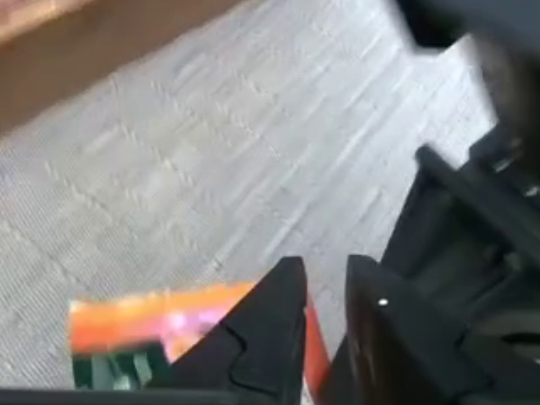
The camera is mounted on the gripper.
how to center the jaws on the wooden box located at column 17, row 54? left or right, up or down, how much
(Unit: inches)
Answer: 3.2 inches to the left / 1.5 inches up
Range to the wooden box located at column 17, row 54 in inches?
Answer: 6.2 inches
